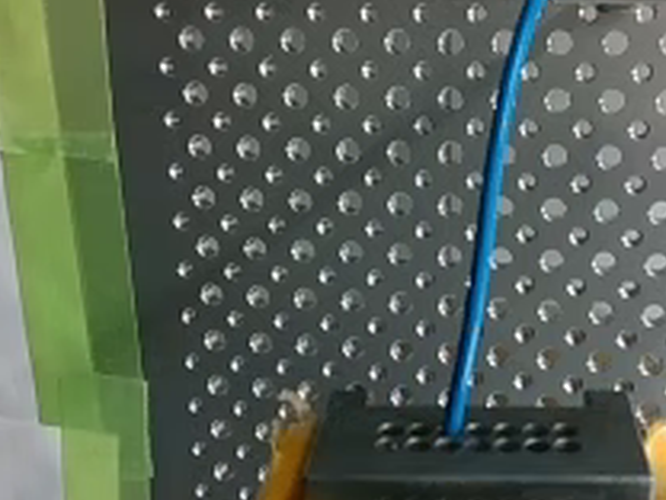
Query: Which would the camera see as farther away: pixel x=81, y=197 or pixel x=411, y=8?
Result: Of the two, pixel x=81, y=197 and pixel x=411, y=8, the farther is pixel x=81, y=197.
Query: If I drew a straight line from pixel x=465, y=97 to pixel x=273, y=190, how long would it be? A rough figure will do.
Result: The distance of pixel x=465, y=97 from pixel x=273, y=190 is about 8 cm.
Query: i need the depth for pixel x=465, y=97
A rough figure will do.
Result: Pixel x=465, y=97 is at a depth of 36 cm.
Query: What distance is there between pixel x=456, y=174 and pixel x=36, y=20? A rough figure will do.
Result: Pixel x=456, y=174 and pixel x=36, y=20 sit about 17 cm from each other.
Query: From where this photo was taken, how far away is pixel x=449, y=322? A rough figure will do.
Result: The estimated depth of pixel x=449, y=322 from the camera is 38 cm.
Query: So how far away from us is pixel x=273, y=190 in this picture? A rough figure will do.
Result: Seen from the camera, pixel x=273, y=190 lies at a depth of 39 cm.
